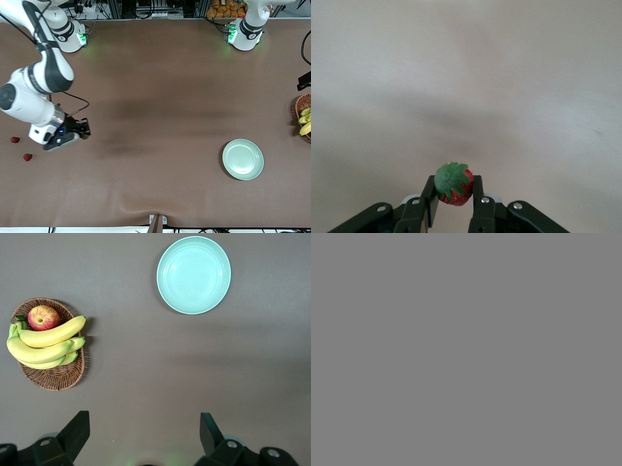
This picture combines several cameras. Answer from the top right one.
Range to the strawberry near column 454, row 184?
Approx. 13.5 centimetres.
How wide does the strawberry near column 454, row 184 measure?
Approx. 2.9 centimetres.
